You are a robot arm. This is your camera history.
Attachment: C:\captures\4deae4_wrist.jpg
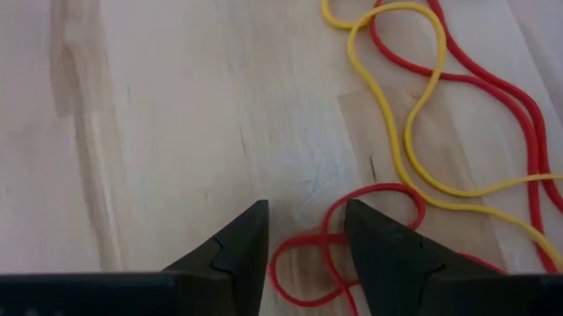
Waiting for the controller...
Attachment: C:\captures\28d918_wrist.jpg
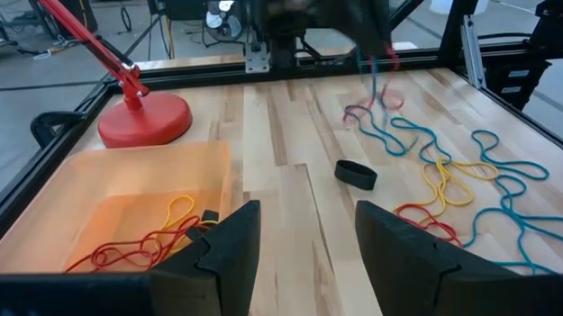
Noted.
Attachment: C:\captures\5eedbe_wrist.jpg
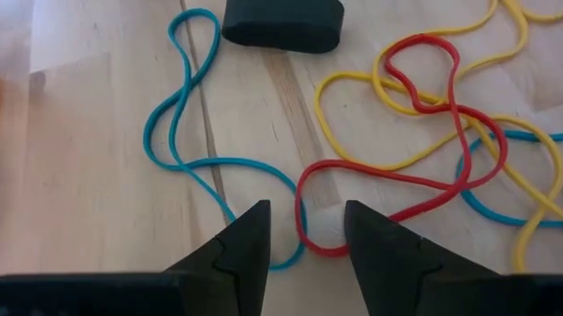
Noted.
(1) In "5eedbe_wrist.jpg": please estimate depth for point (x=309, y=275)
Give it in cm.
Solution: It's roughly 10.4cm from the lens.
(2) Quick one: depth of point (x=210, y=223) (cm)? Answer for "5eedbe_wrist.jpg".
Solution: Approximately 11.4cm.
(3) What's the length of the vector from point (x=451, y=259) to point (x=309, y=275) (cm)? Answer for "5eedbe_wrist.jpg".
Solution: About 5.3cm apart.
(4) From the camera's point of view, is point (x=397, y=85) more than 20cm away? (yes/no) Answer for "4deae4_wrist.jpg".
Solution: No.
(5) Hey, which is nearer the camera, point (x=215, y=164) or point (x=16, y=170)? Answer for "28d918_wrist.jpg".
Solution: That's point (x=215, y=164).
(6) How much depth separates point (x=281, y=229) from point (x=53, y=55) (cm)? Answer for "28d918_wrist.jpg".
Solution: The gap is 304.7cm.
